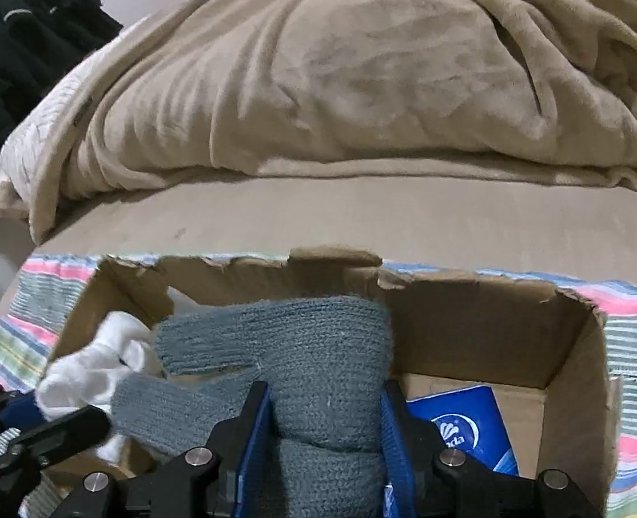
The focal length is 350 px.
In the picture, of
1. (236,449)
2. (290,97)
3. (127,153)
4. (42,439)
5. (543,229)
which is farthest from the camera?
(127,153)

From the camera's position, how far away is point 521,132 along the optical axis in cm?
23.6

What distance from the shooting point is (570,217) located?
226mm

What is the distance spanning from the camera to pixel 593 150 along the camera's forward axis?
0.725 ft

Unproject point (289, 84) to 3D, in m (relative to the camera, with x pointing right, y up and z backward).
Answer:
(-0.027, 0.162, -0.298)

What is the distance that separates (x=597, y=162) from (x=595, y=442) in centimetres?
27.4

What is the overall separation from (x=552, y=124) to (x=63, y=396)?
36.7 centimetres

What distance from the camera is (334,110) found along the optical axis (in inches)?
11.65

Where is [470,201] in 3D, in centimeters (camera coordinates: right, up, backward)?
(12.3, 4.9, -26.7)

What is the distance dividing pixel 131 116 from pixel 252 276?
362 mm

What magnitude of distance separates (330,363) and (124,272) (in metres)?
0.15

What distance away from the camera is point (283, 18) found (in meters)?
0.29

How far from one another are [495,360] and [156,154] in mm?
432

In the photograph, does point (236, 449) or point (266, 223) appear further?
point (266, 223)

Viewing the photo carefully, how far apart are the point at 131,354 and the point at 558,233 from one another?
11.69 inches

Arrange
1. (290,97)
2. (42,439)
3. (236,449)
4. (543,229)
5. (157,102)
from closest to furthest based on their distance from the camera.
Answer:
(236,449) < (42,439) < (543,229) < (290,97) < (157,102)

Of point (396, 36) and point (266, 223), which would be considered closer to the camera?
point (396, 36)

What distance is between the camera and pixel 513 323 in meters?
0.11

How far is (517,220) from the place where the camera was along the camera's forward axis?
0.789 ft

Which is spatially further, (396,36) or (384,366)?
(396,36)

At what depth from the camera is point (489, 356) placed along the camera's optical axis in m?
0.12

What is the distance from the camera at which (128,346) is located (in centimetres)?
17.1

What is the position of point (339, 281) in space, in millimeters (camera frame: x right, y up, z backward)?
(8, -8, -130)
